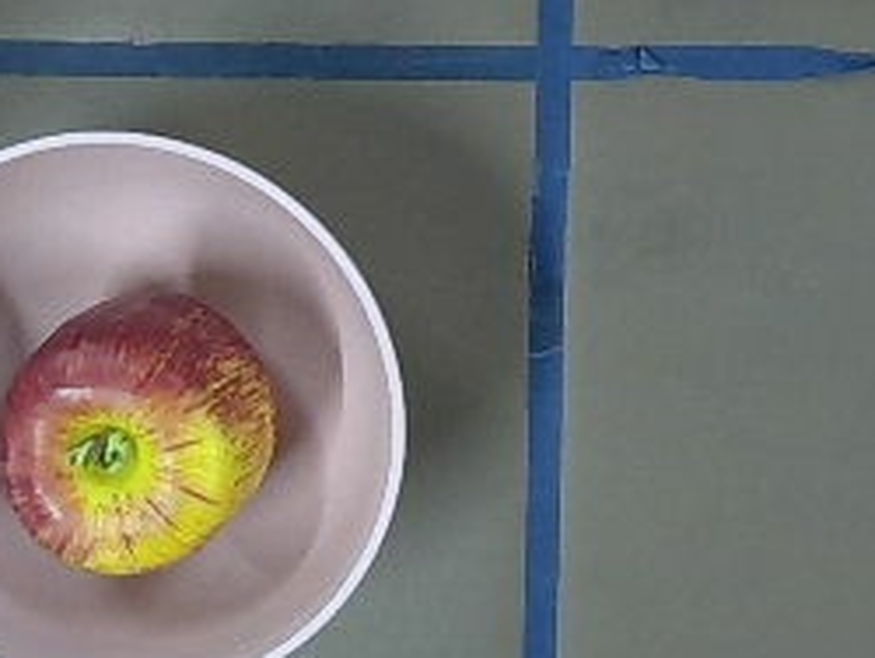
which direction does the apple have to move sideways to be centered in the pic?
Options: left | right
right
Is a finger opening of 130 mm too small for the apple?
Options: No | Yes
No
